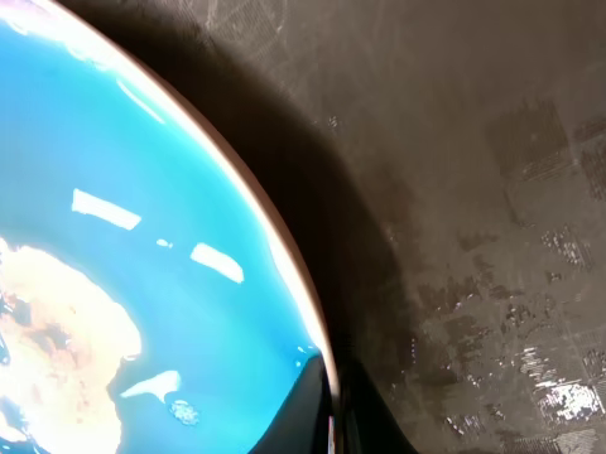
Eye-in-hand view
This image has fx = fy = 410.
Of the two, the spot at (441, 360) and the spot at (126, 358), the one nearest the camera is the spot at (441, 360).
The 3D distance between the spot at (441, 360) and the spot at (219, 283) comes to 5 centimetres.
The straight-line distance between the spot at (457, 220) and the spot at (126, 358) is 9 centimetres.
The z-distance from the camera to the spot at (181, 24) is 8 centimetres.
